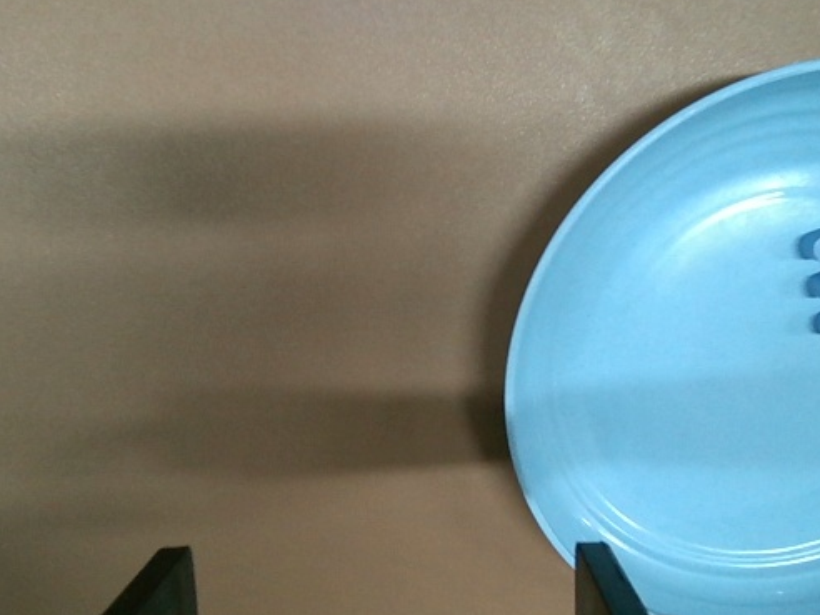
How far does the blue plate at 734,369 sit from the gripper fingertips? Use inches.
About 5.4 inches.
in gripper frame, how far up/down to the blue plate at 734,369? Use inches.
1.4 inches up.
